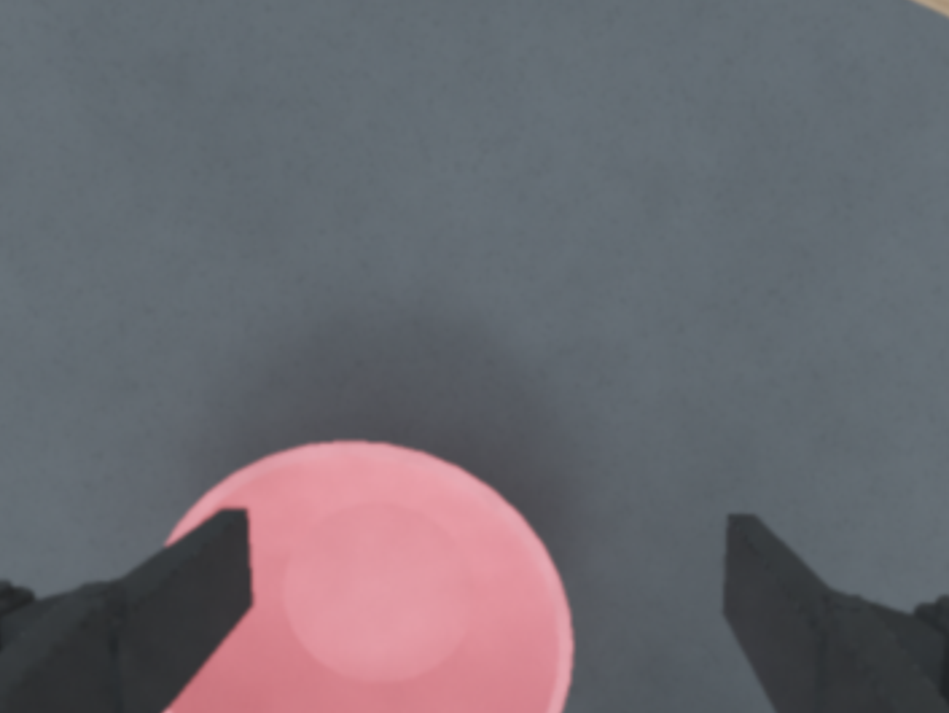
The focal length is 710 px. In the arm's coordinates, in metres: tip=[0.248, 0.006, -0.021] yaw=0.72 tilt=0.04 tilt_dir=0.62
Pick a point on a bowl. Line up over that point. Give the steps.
Bowl: at (377, 647)
Where the gripper would land: (489, 515)
Gap right in the image ≈ -0.031 m
Gap up in the image ≈ -0.043 m
Image right, in the arm's axes = (cos(yaw), sin(yaw)) = (cos(0.72), sin(0.72)) = (0.752, 0.659)
Image up, in the arm's axes = (-sin(yaw), cos(yaw)) = (-0.659, 0.752)
Move = gap right × image right + gap up × image up = -0.031 × (0.752, 0.659) + (-0.043) × (-0.659, 0.752) = (0.005, -0.053) m
Target = tip + move = (0.248, 0.006) + (0.005, -0.053) = (0.253, -0.047) m
Length of the move = √(0.005² + (-0.053)²) = 0.053 m
Already lined up (within 0.02 m)? 0.053 ≥ 0.02, so no
